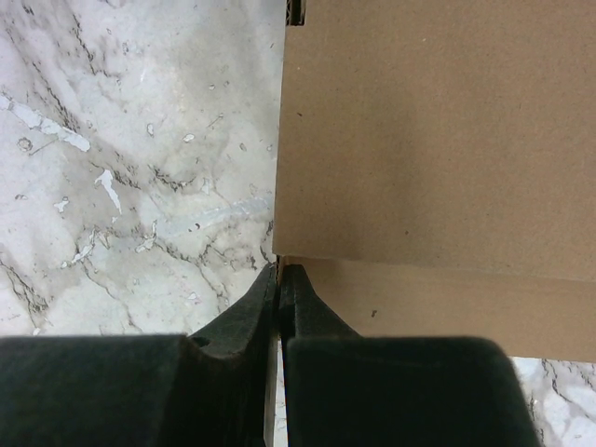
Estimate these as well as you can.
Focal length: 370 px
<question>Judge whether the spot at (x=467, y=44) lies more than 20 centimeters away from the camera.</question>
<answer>no</answer>
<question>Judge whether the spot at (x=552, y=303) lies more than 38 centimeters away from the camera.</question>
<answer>no</answer>
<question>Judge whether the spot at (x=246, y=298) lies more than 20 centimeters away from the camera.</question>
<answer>no</answer>
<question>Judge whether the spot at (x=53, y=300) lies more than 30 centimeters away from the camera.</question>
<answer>no</answer>
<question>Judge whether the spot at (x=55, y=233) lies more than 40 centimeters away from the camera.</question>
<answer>no</answer>
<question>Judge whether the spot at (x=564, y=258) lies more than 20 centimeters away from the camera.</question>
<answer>no</answer>
